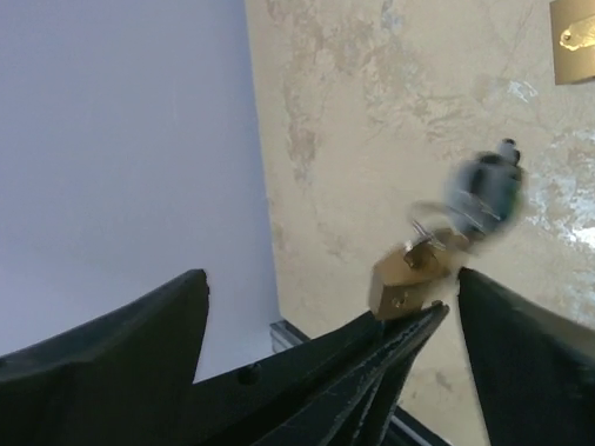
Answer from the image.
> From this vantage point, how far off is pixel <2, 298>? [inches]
26.1 inches from the camera.
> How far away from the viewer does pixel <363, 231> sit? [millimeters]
Around 529 millimeters.
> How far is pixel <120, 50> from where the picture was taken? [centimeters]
Depth: 67.0 centimeters.
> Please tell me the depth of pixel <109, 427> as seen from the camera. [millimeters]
It's about 87 millimeters away.
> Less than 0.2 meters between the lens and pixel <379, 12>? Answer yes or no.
no
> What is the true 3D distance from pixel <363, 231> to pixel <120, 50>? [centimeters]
Approximately 43.5 centimeters.
